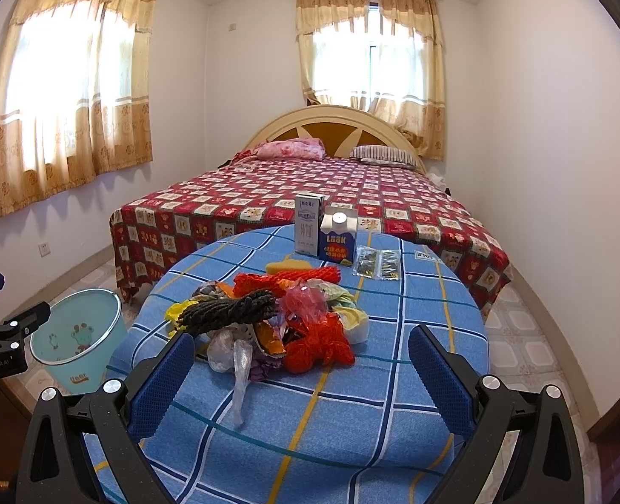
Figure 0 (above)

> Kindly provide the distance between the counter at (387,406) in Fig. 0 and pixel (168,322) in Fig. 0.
31.2 centimeters
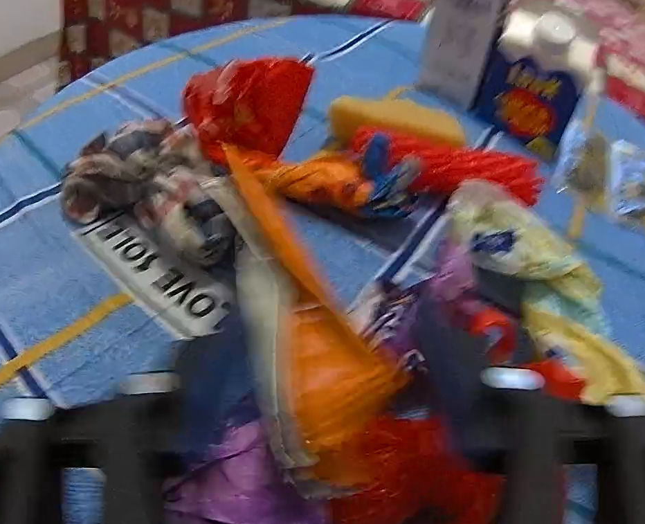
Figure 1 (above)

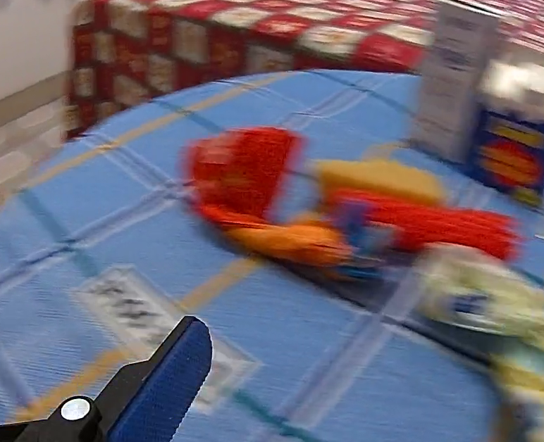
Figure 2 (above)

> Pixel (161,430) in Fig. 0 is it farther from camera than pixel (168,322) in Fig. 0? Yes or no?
No
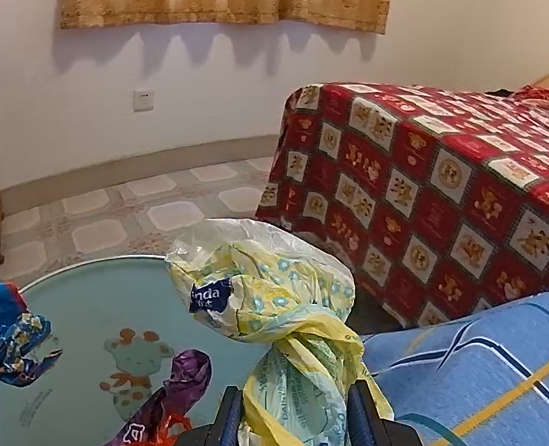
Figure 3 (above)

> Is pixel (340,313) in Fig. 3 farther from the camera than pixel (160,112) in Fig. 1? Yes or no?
No
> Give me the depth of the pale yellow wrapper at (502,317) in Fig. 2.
16.7 centimeters
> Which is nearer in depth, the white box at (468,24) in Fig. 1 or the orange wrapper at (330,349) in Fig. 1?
The orange wrapper
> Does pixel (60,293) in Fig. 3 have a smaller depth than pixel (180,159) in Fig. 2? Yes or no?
Yes
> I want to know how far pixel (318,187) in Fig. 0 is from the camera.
121.7 centimeters
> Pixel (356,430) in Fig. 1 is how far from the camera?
10.4 centimeters
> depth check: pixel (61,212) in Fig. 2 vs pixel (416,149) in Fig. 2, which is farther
Pixel (416,149) in Fig. 2
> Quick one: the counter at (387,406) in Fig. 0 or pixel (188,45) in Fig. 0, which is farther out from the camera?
Pixel (188,45) in Fig. 0
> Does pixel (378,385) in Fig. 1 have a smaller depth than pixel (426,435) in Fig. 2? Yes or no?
Yes
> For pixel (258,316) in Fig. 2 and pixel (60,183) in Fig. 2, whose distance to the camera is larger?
Pixel (60,183) in Fig. 2
